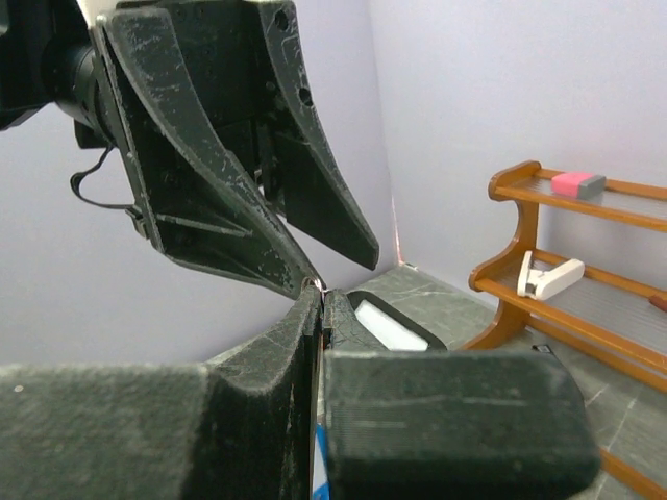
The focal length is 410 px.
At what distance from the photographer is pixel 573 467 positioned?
3.3 centimetres

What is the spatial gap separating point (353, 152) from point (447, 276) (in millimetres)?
344

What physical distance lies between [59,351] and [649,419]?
35.22 inches

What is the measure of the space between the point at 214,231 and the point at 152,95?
0.214 feet

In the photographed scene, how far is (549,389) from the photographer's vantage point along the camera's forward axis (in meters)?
0.04

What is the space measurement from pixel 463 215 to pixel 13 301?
78.1 cm

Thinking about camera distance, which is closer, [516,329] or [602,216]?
[602,216]

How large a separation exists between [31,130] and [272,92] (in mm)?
580

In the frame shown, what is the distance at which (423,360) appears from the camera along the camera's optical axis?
3.7 centimetres

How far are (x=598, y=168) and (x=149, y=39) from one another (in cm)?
59.0

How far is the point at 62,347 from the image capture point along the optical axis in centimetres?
67.8

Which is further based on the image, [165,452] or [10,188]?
[10,188]

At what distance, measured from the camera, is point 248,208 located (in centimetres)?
15.7

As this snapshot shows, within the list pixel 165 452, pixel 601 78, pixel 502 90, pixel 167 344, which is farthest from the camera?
pixel 167 344

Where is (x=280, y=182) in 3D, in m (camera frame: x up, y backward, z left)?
(0.032, -0.203, 0.030)

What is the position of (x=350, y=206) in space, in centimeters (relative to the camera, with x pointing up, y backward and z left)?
(1.8, -18.1, -0.4)

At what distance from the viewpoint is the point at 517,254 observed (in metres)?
0.65

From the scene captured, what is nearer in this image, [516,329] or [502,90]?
[502,90]

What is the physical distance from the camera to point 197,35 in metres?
0.17

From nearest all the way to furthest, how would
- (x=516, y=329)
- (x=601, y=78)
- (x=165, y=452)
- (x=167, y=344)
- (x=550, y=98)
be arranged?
(x=165, y=452)
(x=601, y=78)
(x=550, y=98)
(x=516, y=329)
(x=167, y=344)

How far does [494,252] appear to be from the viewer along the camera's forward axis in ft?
2.54

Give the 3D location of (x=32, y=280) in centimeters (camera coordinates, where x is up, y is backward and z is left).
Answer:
(-5.2, -62.9, 47.9)

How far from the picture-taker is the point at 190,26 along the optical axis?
0.530 ft
